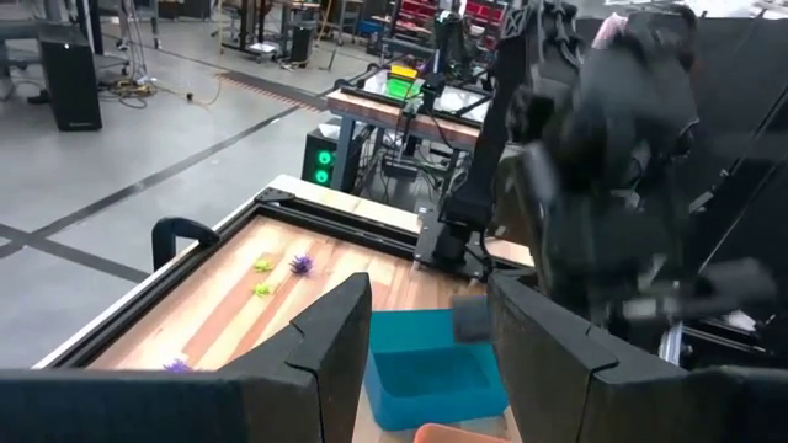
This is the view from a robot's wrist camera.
Depth aside, aligning with the teal bin near 434,383 needs a move of 1.4 inches to the right and 12.1 inches down.
Looking down the gripper's axis, the fingertips are behind the teal bin near 434,383 by 12.2 inches.
